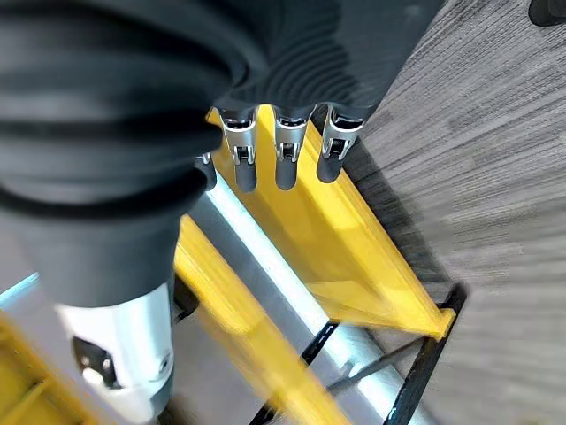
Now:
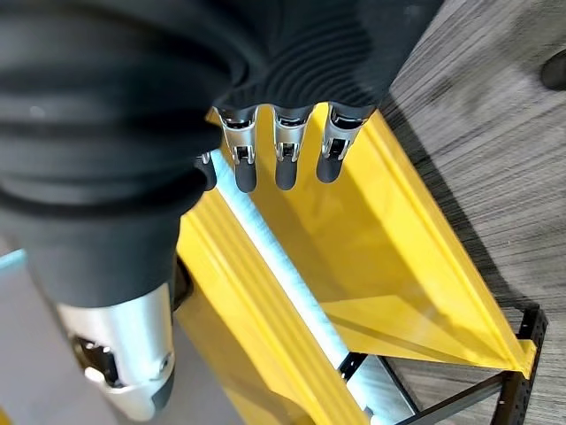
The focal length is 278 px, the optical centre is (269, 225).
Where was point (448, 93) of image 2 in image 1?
[388, 123]
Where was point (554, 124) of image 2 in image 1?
[464, 154]
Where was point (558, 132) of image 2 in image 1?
[467, 160]
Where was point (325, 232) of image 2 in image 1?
[299, 233]
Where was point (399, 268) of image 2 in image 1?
[354, 263]
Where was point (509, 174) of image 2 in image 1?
[435, 188]
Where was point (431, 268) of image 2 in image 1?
[374, 265]
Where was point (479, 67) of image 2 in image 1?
[409, 107]
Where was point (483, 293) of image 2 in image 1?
[410, 281]
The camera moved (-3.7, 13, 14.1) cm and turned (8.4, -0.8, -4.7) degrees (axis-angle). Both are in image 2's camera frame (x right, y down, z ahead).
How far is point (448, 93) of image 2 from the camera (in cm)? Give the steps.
Same point in image 1: (388, 123)
Lens distortion: small
Corrected for the turn = (388, 123) rotated by (-8.4, 0.8, 4.7) degrees = (394, 176)
Shift in y = 176 − 93 = 83 px
Pixels from centre = 176 − 225 = -49 px
Depth = (focal length × move down − pixels from centre × move ahead) ÷ shift = (278 × 13 − (-49) × 14.1) ÷ 83 = (3614 − (-690.9)) ÷ 83 = 4304.9 ÷ 83 = 51.9 cm
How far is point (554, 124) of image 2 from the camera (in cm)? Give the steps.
Same point in image 1: (464, 154)
Lens distortion: small
Corrected for the turn = (464, 154) rotated by (-8.4, 0.8, 4.7) degrees = (469, 212)
Shift in y = 212 − 124 = 88 px
Pixels from centre = 212 − 225 = -13 px
Depth = (focal length × move down − pixels from centre × move ahead) ÷ shift = (278 × 13 − (-13) × 14.1) ÷ 88 = (3614 − (-183.3)) ÷ 88 = 3797.3 ÷ 88 = 43.2 cm
